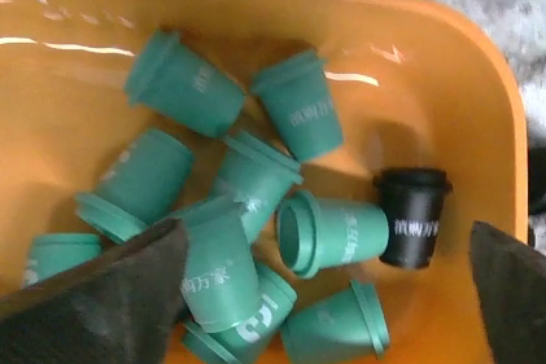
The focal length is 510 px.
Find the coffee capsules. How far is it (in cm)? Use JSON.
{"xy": [332, 233], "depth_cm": 20.6}
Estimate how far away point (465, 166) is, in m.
0.23
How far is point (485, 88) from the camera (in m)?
0.21
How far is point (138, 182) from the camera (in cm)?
18.9
